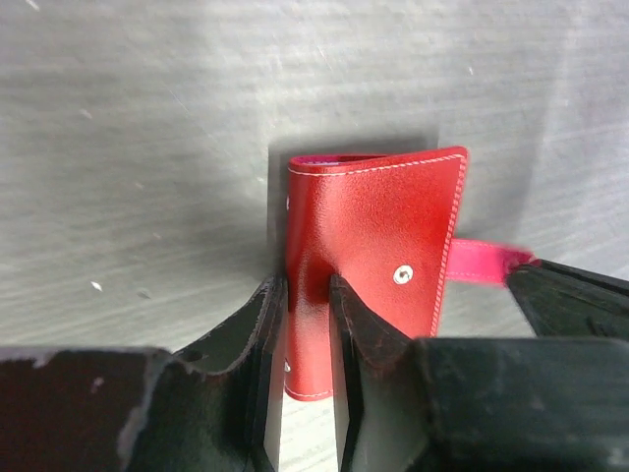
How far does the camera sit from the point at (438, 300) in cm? 17.7cm.
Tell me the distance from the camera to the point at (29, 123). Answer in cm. The camera is 9.8cm from the point at (29, 123).
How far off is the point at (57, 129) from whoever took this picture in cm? It's roughly 10.1cm from the lens.
